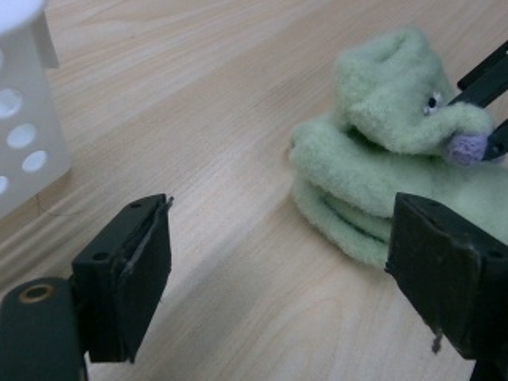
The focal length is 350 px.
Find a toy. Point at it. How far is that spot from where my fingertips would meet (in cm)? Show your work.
Where the fingertips would meet: pixel (283, 213), depth ≈ 11.4 cm
Toy: pixel (397, 142), depth ≈ 12.6 cm
Forward = object depth - fingertip depth = 12.6 - 11.4 = 1.2 cm
Right of the fingertips ≈ 4.3 cm
Down from the fingertips ≈ -2.5 cm
Distance = √(forward² + right² + down²) = √(1.2² + 4.3² + (-2.5)²) = 5.1 cm
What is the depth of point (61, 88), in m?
0.167
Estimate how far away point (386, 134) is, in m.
0.126
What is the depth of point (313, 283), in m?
0.149
